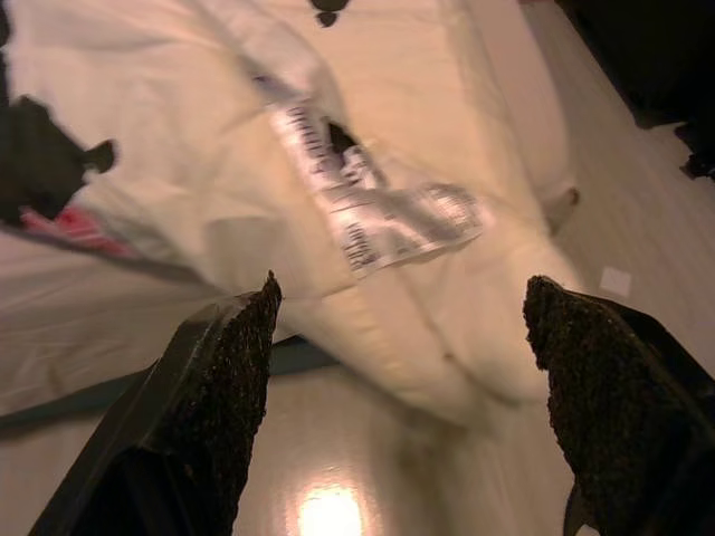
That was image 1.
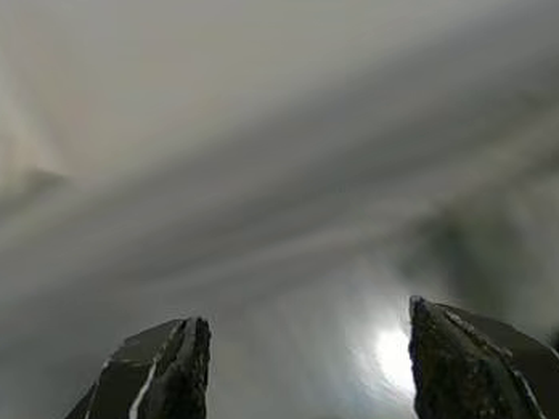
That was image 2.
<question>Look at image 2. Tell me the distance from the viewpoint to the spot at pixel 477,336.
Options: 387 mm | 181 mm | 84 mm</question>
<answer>84 mm</answer>
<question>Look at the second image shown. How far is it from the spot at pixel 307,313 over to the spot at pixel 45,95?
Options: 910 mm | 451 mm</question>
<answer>451 mm</answer>
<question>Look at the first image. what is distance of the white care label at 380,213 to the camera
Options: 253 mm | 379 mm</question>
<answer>253 mm</answer>
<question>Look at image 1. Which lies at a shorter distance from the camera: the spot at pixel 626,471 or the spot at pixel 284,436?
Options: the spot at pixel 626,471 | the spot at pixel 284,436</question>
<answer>the spot at pixel 626,471</answer>
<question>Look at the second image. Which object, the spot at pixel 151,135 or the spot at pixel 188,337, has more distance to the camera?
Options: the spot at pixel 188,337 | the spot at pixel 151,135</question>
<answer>the spot at pixel 151,135</answer>
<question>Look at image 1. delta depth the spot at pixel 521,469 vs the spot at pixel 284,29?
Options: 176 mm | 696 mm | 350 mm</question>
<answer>350 mm</answer>
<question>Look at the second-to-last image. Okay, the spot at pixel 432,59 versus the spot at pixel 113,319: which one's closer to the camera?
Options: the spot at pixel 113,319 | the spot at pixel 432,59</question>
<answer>the spot at pixel 432,59</answer>
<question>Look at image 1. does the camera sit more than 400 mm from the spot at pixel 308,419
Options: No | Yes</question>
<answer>Yes</answer>
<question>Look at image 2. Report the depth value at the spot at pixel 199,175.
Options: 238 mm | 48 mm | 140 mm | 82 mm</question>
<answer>238 mm</answer>
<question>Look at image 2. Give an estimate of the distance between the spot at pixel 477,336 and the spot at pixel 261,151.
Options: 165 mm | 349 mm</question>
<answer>165 mm</answer>
